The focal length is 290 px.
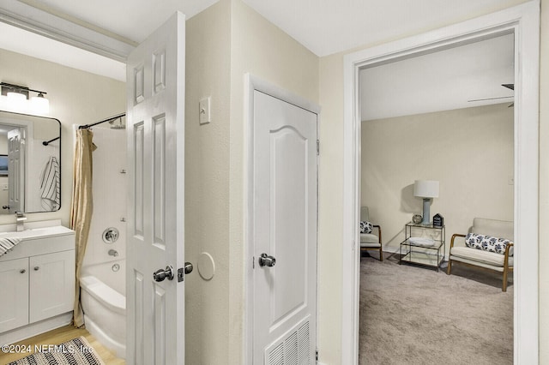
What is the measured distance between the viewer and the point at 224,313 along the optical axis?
1.37m

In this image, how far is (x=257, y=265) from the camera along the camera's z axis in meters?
1.49

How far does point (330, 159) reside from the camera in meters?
1.96

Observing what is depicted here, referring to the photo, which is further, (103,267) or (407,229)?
(407,229)

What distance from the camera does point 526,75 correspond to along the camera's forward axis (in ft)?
4.37

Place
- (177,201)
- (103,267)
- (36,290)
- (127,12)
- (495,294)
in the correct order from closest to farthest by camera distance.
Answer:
(177,201), (127,12), (36,290), (103,267), (495,294)

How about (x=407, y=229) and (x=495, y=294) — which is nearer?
(x=495, y=294)

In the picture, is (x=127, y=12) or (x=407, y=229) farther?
(x=407, y=229)

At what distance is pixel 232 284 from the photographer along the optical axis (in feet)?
4.49

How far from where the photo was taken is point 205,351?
1.46 meters

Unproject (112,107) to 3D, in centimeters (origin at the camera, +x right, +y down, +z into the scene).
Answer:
(-173, -80, 306)

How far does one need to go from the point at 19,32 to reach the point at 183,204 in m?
2.10

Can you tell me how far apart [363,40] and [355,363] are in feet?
6.87

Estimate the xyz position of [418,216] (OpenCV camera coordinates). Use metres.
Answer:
(2.52, 0.59, 5.03)

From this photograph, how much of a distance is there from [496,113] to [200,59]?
4787 mm

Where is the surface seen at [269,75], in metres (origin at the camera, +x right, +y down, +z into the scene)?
(-0.03, -0.59, 1.57)

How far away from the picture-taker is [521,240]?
135 centimetres

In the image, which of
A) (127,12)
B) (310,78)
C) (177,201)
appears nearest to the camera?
(177,201)

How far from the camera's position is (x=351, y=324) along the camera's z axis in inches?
73.9

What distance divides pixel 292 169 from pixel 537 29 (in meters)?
1.33

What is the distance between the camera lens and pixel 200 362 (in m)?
1.50

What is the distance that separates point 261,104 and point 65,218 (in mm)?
2459

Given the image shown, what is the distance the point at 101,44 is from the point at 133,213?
976mm
